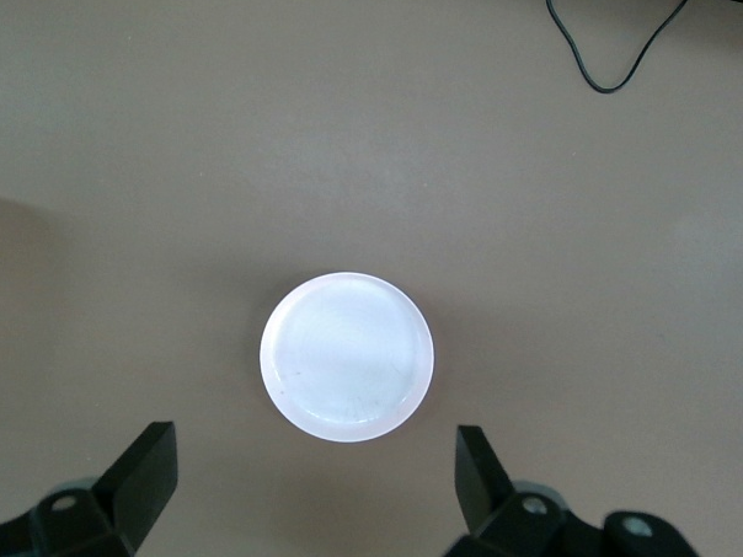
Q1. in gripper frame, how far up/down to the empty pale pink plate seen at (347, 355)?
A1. 8.2cm down.

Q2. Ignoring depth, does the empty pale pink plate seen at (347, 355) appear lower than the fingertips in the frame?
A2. No.

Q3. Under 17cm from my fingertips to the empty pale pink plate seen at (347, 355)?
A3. No.

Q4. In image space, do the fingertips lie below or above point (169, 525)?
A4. Above.

